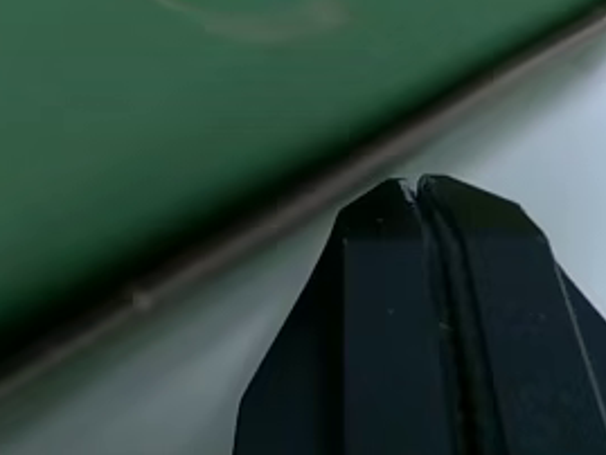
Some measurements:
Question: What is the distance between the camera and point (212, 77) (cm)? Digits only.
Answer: 7.9

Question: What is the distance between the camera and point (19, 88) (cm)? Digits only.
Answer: 7.4

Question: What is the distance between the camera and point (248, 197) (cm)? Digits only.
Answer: 7.9

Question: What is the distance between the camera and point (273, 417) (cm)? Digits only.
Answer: 6.6

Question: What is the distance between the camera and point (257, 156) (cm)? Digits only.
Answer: 7.8

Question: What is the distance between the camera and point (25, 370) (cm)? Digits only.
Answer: 8.5

